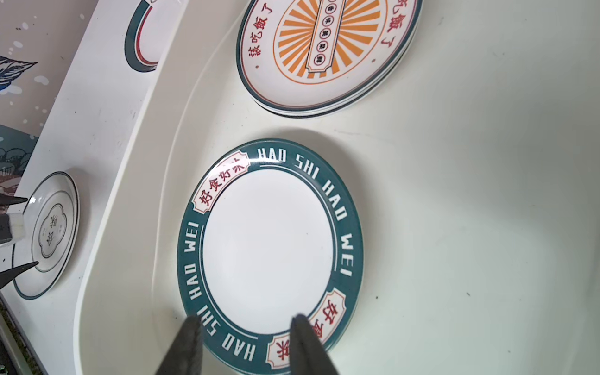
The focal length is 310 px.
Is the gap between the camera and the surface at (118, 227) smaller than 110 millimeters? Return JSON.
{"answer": false}

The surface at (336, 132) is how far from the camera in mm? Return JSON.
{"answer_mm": 288}

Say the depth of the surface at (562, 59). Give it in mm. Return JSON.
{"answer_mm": 235}

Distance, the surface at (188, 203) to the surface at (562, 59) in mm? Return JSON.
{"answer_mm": 312}

